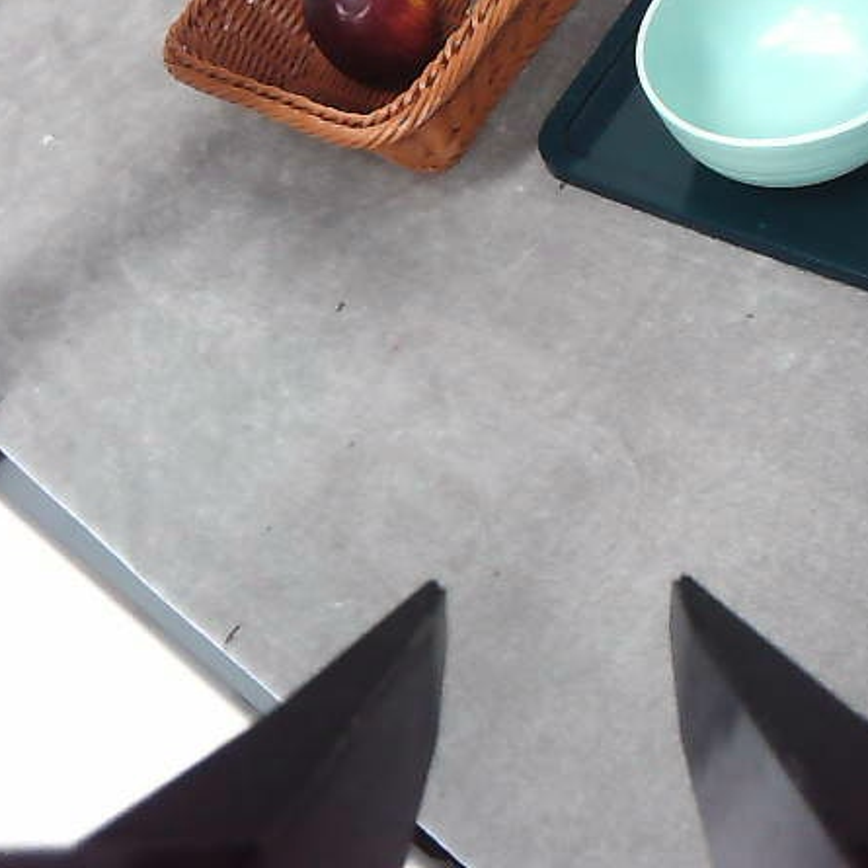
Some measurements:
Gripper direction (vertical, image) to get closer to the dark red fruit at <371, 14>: up.
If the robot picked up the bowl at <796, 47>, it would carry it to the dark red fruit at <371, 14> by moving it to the left in the frame.
